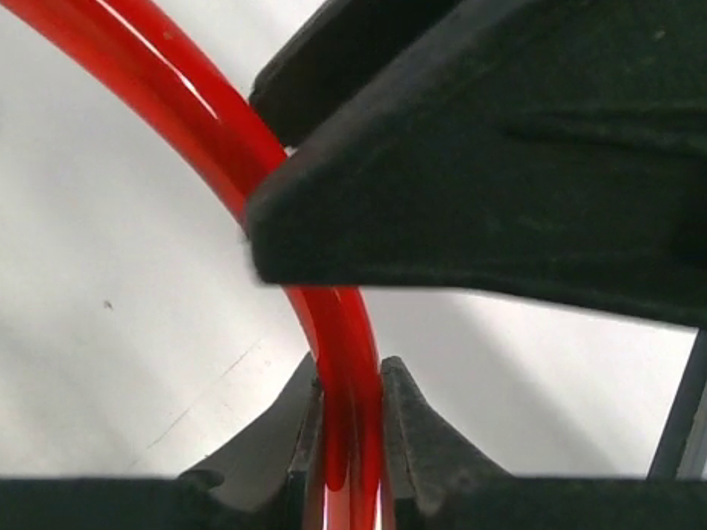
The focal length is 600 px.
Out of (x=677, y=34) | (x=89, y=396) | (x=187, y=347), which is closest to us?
(x=677, y=34)

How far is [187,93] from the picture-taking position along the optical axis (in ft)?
0.24

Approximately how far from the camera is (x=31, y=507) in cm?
3.3

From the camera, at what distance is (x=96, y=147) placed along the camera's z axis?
0.27m

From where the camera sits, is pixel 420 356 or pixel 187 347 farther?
pixel 420 356

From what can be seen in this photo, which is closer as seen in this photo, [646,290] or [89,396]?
[646,290]

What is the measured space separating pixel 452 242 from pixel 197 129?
35 millimetres

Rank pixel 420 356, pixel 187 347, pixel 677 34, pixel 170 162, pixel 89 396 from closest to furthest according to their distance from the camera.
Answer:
1. pixel 677 34
2. pixel 89 396
3. pixel 187 347
4. pixel 170 162
5. pixel 420 356

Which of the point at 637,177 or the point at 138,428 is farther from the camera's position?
the point at 138,428

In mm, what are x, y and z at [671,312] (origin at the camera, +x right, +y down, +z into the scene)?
(37, 6, 68)

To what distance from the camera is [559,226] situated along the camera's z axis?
6.6 centimetres

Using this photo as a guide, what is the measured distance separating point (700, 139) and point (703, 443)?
0.45 meters

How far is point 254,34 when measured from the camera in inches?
13.43

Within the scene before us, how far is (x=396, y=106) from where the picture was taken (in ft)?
0.19

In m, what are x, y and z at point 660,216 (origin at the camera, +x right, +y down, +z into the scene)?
(0.034, -0.005, 0.065)

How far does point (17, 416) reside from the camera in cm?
21.8

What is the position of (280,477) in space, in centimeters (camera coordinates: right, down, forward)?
(-0.9, 2.7, 7.4)

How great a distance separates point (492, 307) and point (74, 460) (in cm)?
23.6

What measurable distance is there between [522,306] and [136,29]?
33.0 centimetres

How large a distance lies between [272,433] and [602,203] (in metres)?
0.06

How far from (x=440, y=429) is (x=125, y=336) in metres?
0.19

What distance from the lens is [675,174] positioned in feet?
0.20

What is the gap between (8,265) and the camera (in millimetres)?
236
